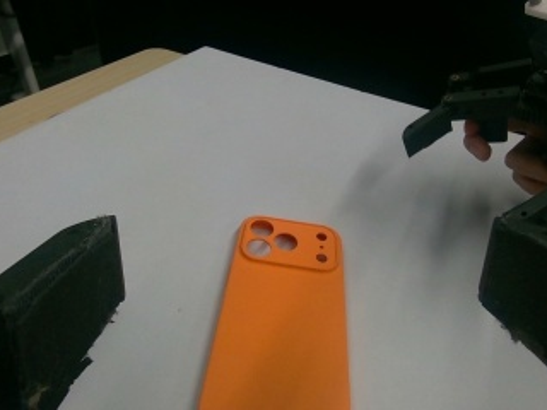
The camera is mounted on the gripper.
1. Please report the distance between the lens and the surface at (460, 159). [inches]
About 15.4 in
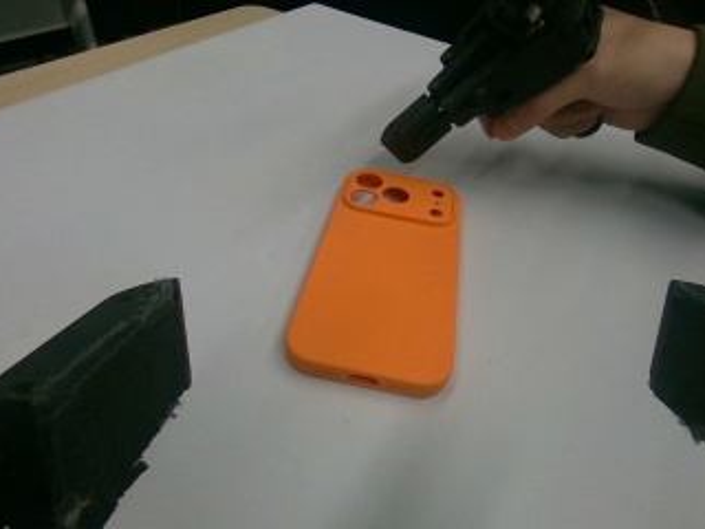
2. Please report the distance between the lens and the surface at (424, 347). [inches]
About 8.4 in
